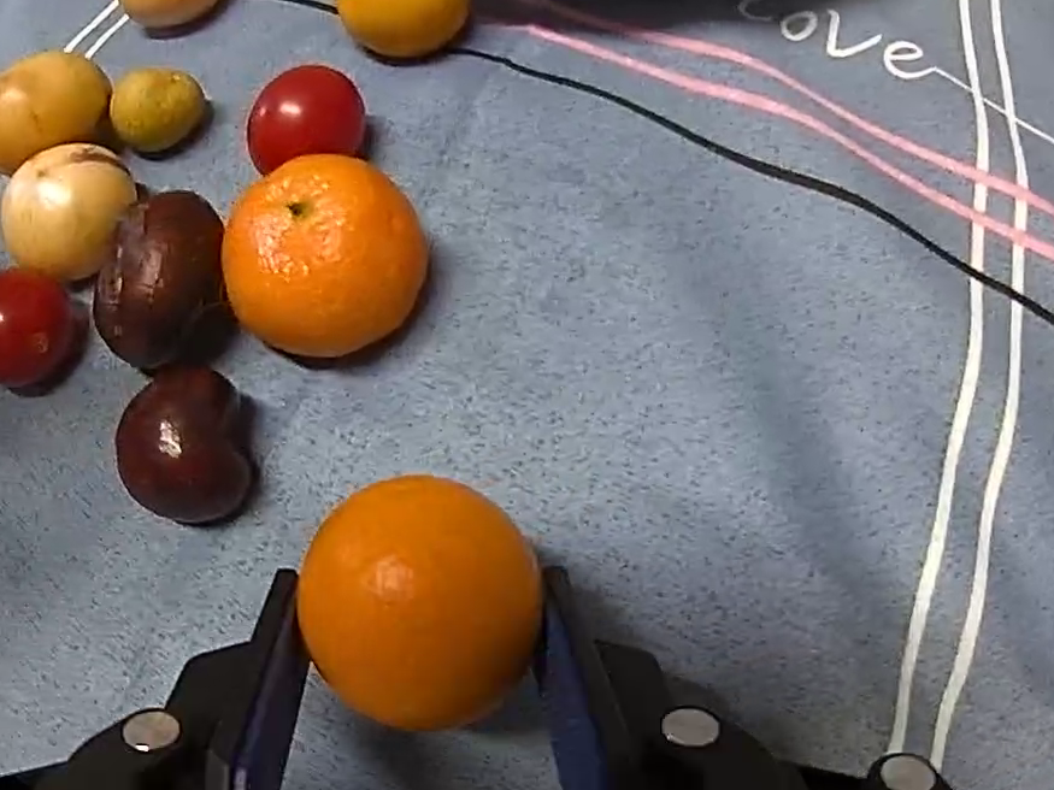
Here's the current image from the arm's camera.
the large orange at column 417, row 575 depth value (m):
0.096
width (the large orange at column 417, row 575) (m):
0.035
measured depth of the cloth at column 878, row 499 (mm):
136
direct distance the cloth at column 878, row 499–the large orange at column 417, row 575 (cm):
10.6
